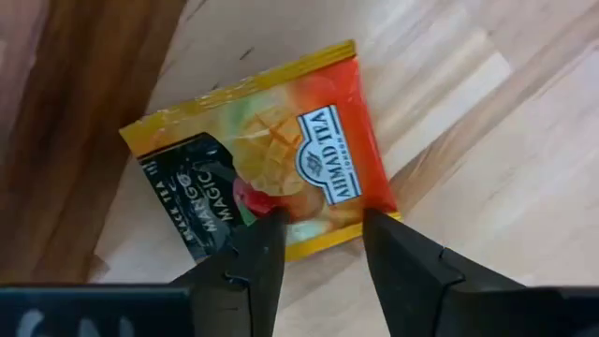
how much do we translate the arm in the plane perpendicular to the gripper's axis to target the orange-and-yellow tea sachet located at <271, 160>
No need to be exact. 1 inch to the left / 1 inch up
